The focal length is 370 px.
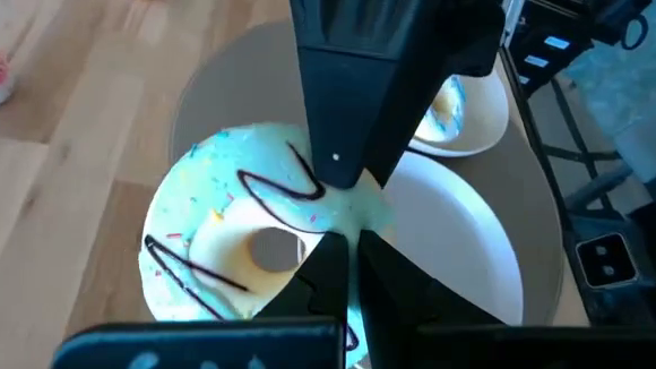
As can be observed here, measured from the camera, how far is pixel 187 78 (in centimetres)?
32.0

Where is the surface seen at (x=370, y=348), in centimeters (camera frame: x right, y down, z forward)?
(1.0, 3.9, 8.8)

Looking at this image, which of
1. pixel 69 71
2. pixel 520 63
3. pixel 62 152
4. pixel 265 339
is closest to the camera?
pixel 265 339

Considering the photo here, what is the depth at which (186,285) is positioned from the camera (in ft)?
0.376

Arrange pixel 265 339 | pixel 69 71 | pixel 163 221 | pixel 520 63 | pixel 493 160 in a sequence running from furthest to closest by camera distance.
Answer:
pixel 520 63
pixel 493 160
pixel 69 71
pixel 163 221
pixel 265 339

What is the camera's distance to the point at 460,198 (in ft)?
1.103

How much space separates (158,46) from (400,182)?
9.85 inches

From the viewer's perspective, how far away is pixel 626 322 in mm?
320

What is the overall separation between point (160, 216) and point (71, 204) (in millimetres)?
168

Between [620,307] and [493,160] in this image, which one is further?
[493,160]

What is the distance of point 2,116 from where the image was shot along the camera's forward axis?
25.1cm

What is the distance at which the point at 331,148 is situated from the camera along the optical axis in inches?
4.38

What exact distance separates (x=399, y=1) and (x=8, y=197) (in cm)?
26.5

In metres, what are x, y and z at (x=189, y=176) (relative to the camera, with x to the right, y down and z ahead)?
(-0.045, -0.003, 0.118)

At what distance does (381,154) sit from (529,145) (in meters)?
0.401

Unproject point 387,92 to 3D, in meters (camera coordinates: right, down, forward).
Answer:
(0.016, -0.025, 0.101)

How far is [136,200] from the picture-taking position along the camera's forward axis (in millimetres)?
254

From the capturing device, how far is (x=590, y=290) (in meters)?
0.331

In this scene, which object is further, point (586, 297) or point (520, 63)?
point (520, 63)

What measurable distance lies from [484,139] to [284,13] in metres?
0.257

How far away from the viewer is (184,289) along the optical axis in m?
0.115

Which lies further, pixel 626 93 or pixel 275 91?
pixel 626 93

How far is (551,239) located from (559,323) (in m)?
0.087
